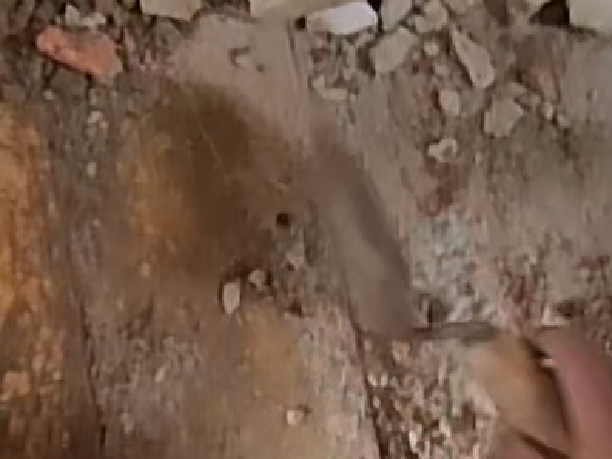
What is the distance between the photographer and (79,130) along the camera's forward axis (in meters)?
0.626

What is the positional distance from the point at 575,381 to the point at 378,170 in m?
0.178

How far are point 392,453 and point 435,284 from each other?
9.7 centimetres

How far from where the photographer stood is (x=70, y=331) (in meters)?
0.633

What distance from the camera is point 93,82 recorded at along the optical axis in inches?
24.52

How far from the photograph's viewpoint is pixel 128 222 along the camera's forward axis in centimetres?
62.9

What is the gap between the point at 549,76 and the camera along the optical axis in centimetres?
60.4

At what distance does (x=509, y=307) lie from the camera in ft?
1.998

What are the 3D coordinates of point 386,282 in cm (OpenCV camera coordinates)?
(4.1, 2.7, 54.3)

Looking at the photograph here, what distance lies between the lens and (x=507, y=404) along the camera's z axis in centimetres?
52.7

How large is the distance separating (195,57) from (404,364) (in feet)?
0.700

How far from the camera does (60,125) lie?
0.626 metres

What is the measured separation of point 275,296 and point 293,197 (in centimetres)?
5.7

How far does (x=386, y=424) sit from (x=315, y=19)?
9.19 inches

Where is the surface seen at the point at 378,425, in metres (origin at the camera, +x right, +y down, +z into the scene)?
(0.041, 0.110, 0.613)

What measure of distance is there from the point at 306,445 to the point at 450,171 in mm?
175

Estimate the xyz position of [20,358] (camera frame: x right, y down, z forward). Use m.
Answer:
(-0.164, 0.073, 0.636)

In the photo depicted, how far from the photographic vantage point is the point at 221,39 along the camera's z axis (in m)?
0.613
